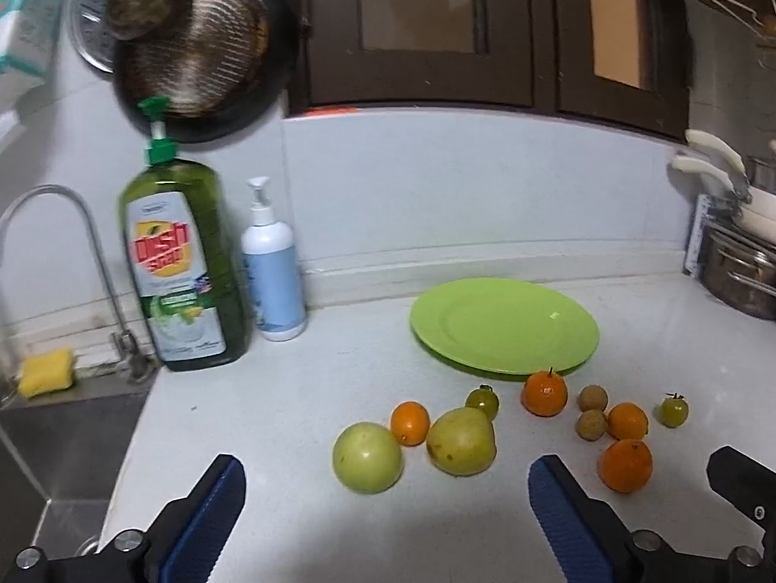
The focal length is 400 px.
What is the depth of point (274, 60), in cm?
33.7
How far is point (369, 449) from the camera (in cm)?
26.0
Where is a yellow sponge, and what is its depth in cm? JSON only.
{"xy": [50, 371], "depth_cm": 40.0}
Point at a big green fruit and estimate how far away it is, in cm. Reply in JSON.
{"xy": [367, 453], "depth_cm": 26.0}
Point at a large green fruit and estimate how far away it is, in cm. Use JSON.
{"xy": [461, 438], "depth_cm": 26.4}
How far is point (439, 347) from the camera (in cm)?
39.9
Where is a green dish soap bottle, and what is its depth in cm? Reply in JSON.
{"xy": [180, 259], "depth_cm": 34.4}
